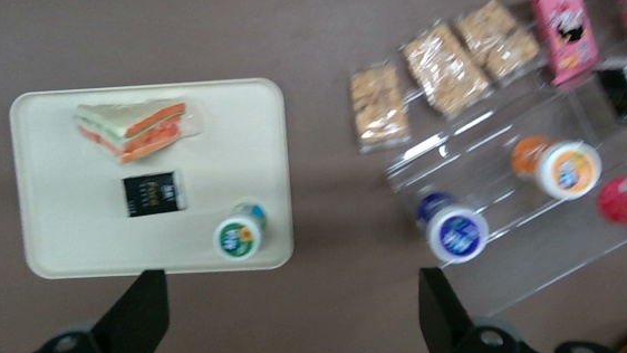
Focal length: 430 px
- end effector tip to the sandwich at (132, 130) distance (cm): 41.4
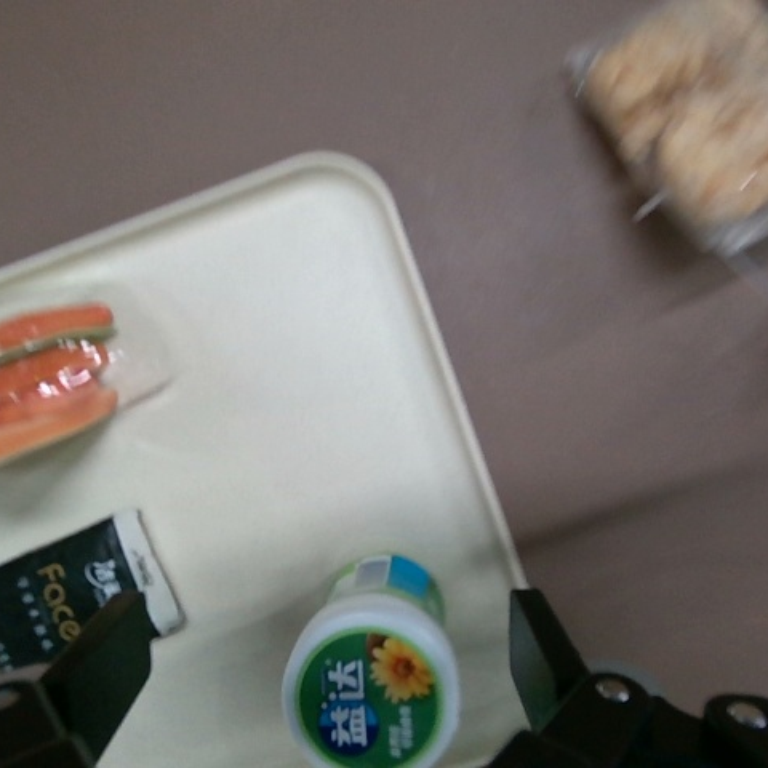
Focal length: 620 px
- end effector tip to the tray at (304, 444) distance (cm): 12.3
